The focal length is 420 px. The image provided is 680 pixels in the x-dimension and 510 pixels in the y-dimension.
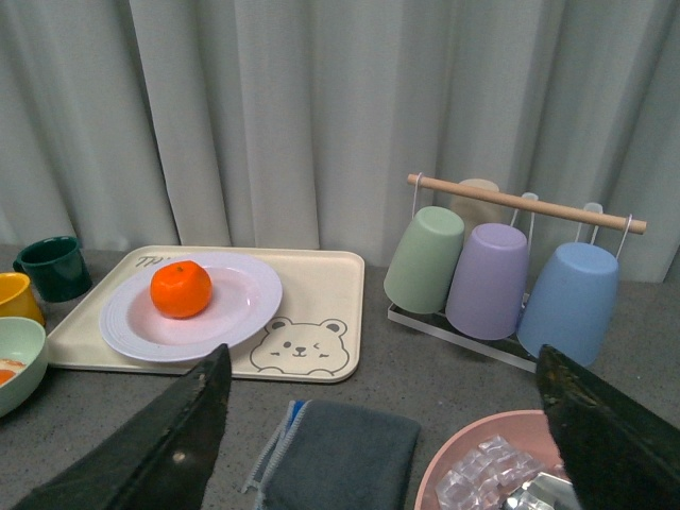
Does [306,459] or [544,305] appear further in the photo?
[544,305]

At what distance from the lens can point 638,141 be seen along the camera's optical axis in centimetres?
58.0

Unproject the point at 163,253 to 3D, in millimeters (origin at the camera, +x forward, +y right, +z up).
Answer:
(694, -292, 11)

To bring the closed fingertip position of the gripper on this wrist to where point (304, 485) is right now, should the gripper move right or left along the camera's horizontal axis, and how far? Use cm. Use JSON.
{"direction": "left", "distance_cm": 3.8}

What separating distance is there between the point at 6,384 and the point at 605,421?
0.50m

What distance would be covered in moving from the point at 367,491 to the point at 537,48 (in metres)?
0.52

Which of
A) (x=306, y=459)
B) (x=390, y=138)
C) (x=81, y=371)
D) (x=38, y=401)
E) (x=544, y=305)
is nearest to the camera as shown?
(x=306, y=459)

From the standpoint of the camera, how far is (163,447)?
66 millimetres

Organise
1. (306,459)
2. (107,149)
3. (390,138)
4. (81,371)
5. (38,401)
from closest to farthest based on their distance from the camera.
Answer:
(306,459) < (38,401) < (81,371) < (390,138) < (107,149)

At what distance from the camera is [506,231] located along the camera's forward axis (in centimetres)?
42.2

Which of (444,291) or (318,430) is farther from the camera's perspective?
(444,291)

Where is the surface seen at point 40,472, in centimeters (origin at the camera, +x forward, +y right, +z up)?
(37.6, -26.9, -19.0)

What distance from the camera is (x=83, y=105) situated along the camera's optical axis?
1.884 ft

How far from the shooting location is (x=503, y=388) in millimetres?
456

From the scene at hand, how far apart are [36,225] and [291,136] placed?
0.47 m

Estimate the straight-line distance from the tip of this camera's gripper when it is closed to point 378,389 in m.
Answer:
0.38

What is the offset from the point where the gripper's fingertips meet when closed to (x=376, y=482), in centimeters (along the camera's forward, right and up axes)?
(24.7, 2.2, -16.1)

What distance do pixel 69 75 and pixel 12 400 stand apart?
410 mm

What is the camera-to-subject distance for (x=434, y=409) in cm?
43.2

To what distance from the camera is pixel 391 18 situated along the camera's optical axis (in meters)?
0.49

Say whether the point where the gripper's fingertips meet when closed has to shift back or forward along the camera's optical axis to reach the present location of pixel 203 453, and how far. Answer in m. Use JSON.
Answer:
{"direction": "back", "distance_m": 0.018}

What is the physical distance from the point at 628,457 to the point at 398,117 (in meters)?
0.52

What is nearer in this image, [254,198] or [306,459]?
[306,459]

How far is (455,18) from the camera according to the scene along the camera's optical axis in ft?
1.70

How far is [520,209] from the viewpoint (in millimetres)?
479

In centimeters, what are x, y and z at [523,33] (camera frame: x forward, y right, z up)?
(49.4, 21.5, 26.7)

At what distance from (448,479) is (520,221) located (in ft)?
1.08
